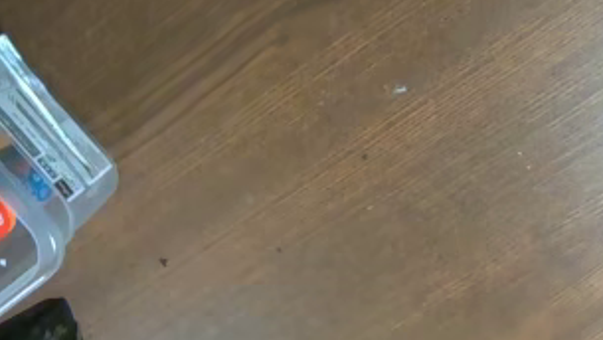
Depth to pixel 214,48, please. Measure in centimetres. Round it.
36
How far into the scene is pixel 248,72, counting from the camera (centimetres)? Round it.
36
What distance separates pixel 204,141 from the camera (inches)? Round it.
15
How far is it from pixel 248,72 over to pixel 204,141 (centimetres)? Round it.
5
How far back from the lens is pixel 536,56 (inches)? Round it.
13
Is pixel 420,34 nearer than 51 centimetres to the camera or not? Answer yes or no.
Yes
